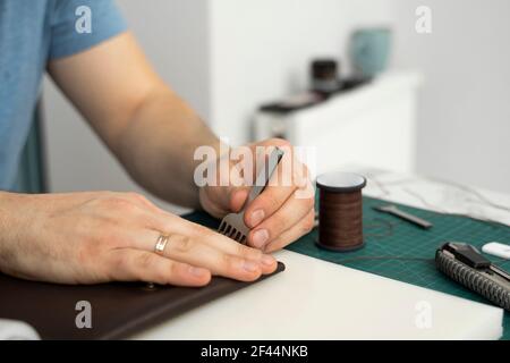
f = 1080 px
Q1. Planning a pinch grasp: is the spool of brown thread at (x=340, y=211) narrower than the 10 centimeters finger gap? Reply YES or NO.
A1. YES

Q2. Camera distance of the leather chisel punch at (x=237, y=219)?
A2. Somewhere near 104.1 centimeters.

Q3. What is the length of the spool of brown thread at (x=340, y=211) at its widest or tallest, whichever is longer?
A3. Around 7.6 centimeters long.

